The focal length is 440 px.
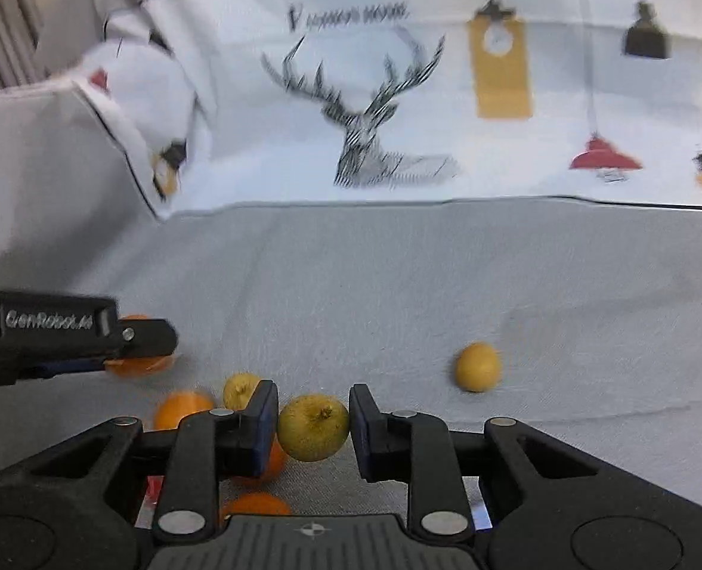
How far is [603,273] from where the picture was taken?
29.3cm

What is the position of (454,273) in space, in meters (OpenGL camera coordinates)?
(0.074, 0.008, -0.317)

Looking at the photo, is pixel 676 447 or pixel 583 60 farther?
pixel 583 60

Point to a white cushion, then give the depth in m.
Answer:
(438, 98), 0.443 m

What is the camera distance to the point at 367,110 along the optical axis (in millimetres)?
461

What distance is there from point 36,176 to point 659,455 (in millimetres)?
466

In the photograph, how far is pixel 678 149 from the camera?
37.7cm

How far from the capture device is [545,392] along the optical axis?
23.9 cm

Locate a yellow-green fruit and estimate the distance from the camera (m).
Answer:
[313,427], 0.129 m

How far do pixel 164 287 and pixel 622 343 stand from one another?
0.34 m

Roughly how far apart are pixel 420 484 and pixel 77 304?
128 millimetres

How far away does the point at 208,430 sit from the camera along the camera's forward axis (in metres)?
0.09

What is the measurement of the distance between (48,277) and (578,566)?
0.38 metres

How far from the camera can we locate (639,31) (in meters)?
0.34

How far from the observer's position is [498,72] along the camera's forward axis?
0.42 metres

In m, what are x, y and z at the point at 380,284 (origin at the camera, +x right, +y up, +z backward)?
(0.021, 0.001, -0.321)

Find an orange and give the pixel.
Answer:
[183, 409]

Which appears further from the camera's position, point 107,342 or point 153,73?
point 153,73

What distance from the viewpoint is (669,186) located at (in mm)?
353

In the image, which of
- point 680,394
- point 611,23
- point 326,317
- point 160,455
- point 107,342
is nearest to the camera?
point 160,455
